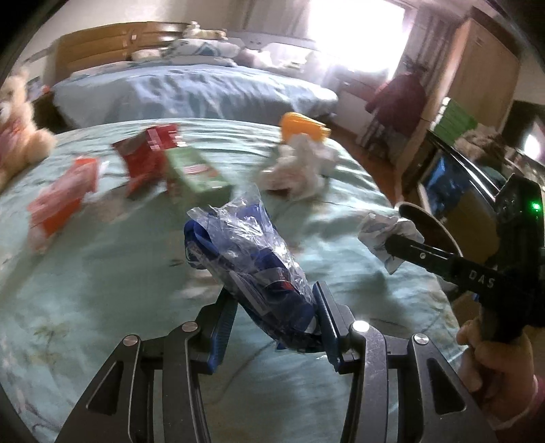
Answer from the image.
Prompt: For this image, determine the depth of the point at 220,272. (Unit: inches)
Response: 3.7 in or so.

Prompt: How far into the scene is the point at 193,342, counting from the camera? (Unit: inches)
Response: Looks like 2.8 in.

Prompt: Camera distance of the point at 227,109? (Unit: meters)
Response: About 0.551 m from the camera.

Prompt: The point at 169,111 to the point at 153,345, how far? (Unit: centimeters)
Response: Estimated: 50.1 cm.

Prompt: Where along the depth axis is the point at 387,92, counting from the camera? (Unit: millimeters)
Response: The point at 387,92 sits about 1503 mm away.

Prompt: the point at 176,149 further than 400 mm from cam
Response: no

